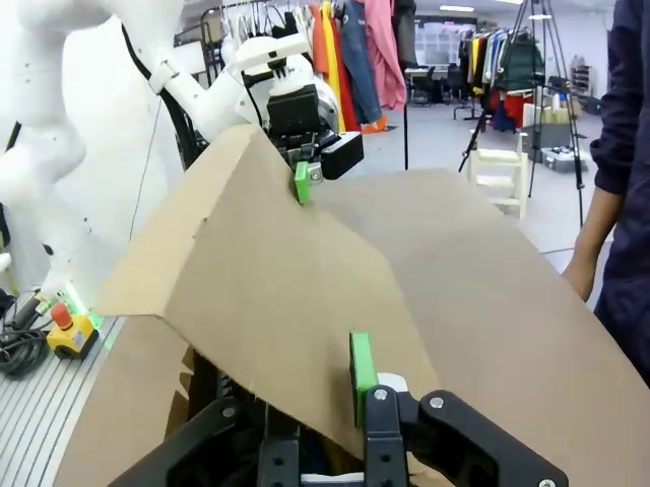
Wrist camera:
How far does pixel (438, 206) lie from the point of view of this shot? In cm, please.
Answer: It's about 64.1 cm away.
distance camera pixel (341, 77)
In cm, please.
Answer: Depth: 155.0 cm.
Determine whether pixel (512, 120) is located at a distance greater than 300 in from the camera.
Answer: Nope.
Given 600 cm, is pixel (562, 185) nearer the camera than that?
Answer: Yep.
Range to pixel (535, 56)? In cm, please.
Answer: Somewhere near 296.7 cm.
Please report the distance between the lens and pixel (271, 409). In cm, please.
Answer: Roughly 9.8 cm.
